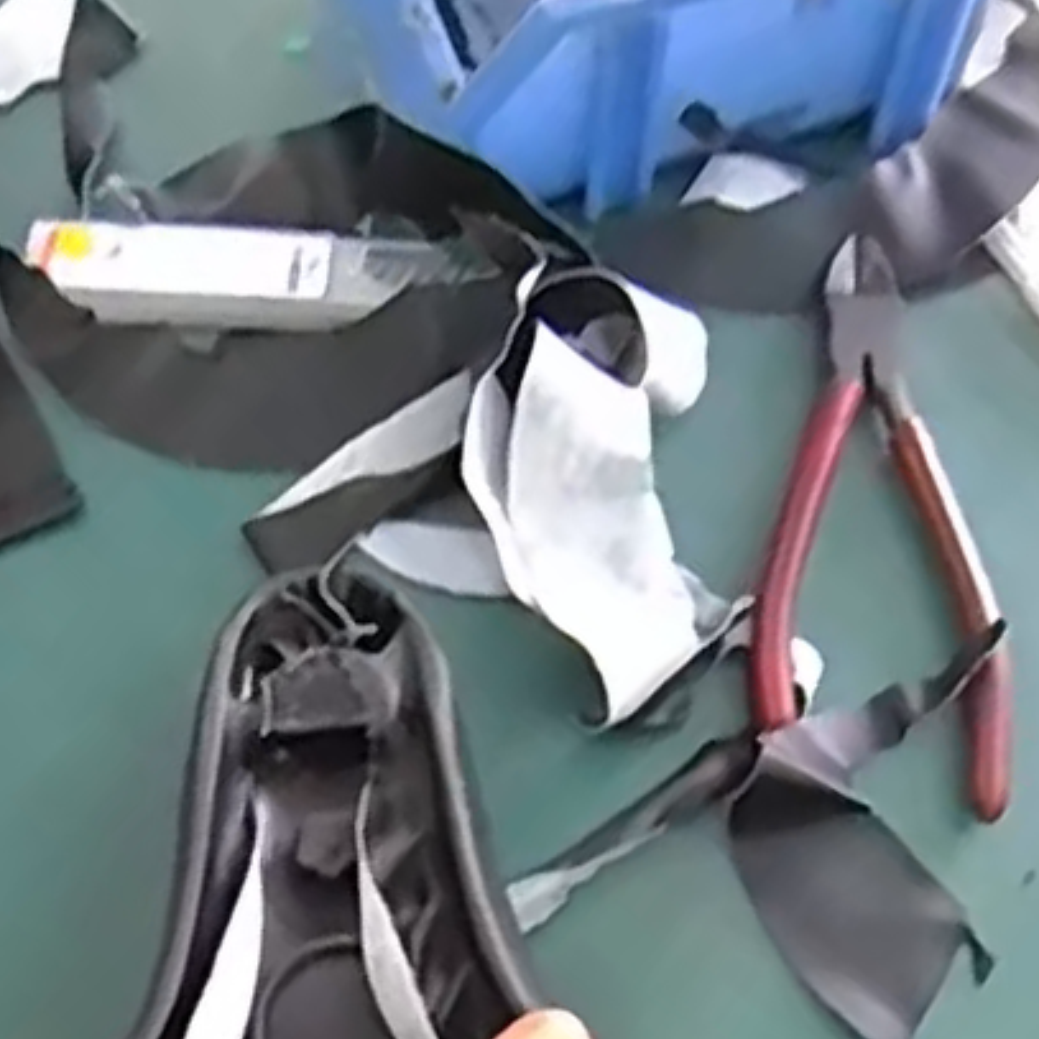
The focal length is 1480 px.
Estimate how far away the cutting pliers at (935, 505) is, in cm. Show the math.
Edges: (854, 236), (994, 822)
Real span parallel to the image plane: about 15.1 cm
Span in pixels = sqrt((994 - 854)^2 + (822 - 236)^2) = 602 px
Distance = focal length * real span / span in pixels = 1480 * 15.1 / 602 = 37.1 cm
